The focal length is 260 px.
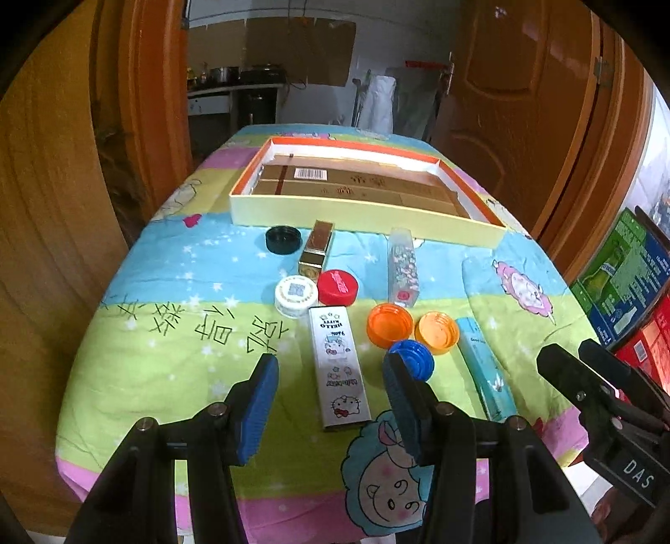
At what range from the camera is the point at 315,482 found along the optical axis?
0.103 meters

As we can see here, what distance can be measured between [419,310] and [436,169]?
33.7 centimetres

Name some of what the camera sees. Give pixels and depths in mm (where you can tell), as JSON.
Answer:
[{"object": "blue cap", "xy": [410, 359]}, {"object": "black cap", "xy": [283, 239], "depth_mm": 210}, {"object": "white cap", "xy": [295, 296], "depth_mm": 170}, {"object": "shallow yellow tray", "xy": [360, 211], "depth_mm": 227}, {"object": "teal box", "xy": [485, 373], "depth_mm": 142}, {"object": "red cap", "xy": [337, 286], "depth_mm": 180}]

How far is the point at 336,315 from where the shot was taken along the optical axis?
164 mm

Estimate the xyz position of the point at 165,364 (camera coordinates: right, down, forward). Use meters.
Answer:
(-0.103, 0.044, 0.131)

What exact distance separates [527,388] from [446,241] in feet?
0.562

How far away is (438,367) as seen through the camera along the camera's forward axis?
156 millimetres

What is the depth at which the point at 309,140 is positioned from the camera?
1.214ft

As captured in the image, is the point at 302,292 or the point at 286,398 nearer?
the point at 286,398

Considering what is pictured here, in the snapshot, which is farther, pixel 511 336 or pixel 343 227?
pixel 343 227

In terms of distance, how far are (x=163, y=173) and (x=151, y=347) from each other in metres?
0.250

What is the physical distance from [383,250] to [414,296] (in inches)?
2.61

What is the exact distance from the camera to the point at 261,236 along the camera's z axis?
22.4 centimetres

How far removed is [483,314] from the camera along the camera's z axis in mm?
191

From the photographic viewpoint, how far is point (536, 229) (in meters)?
0.543

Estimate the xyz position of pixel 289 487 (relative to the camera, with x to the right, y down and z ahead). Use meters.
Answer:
(-0.021, 0.097, 0.099)

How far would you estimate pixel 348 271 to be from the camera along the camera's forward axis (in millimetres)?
208

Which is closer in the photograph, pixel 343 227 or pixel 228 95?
pixel 343 227
